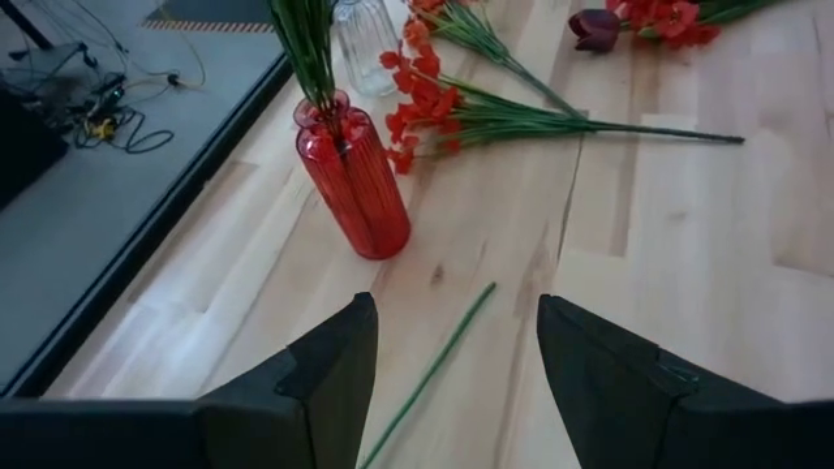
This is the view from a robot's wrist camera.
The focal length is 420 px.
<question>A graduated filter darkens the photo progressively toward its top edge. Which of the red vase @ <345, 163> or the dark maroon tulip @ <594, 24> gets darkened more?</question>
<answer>the dark maroon tulip</answer>
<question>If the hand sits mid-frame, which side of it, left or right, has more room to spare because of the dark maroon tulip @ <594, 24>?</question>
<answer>left</answer>
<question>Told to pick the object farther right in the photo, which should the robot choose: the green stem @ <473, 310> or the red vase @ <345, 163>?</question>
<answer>the green stem</answer>
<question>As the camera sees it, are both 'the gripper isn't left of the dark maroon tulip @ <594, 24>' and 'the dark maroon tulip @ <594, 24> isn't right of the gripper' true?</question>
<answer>no</answer>
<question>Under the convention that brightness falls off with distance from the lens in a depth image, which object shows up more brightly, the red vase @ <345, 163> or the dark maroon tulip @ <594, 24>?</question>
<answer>the red vase</answer>
